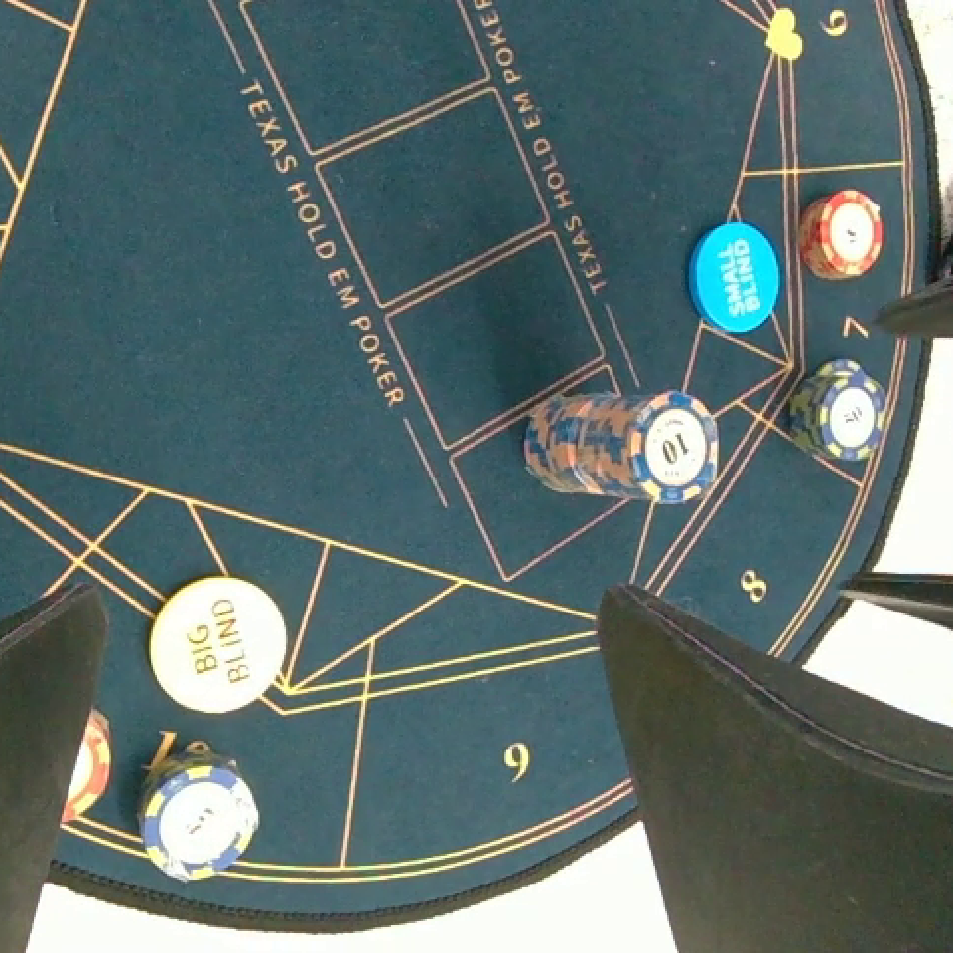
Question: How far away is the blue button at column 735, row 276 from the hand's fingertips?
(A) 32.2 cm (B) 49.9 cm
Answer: A

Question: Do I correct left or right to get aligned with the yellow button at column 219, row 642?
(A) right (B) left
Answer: B

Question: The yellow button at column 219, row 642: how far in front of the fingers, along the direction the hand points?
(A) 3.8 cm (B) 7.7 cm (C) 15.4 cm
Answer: B

